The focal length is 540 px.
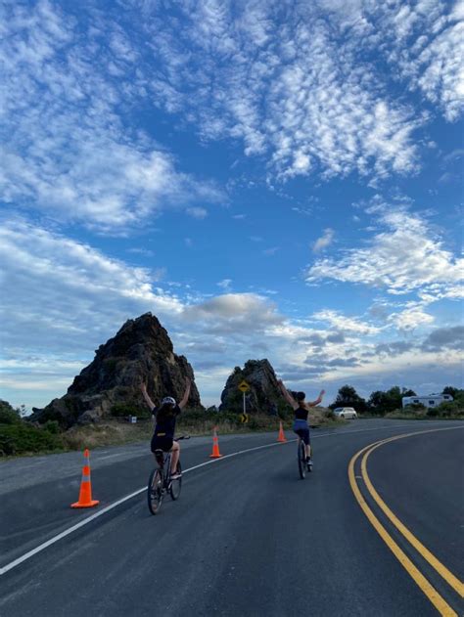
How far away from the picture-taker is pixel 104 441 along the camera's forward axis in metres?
27.6

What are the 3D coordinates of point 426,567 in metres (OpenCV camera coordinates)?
(2.07, 2.76, 5.79)

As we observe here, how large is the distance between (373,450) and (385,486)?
30.9 ft

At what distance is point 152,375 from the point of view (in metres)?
56.2

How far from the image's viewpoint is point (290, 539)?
7.05 metres

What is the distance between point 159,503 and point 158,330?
54163mm

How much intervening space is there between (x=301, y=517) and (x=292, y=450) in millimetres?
12442

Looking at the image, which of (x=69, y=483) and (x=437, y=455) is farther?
(x=437, y=455)

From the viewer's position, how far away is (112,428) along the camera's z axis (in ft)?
110

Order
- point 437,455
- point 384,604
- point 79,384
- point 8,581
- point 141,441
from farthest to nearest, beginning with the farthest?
point 79,384 > point 141,441 > point 437,455 > point 8,581 > point 384,604

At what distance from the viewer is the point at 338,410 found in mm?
65875

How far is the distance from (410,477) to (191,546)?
7.80m

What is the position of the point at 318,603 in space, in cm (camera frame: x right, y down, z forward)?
(77, 263, 483)

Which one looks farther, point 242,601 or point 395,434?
point 395,434

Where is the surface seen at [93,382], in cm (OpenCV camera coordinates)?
(-1524, 819, 5984)

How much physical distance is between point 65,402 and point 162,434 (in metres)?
47.7

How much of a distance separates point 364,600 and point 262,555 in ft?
5.50

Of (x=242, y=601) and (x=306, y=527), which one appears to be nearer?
(x=242, y=601)

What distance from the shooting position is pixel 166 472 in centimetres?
974

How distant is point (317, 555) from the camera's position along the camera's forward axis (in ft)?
20.6

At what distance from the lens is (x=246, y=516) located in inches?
335

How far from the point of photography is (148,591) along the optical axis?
17.1 ft

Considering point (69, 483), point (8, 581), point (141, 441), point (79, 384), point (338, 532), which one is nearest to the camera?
point (8, 581)
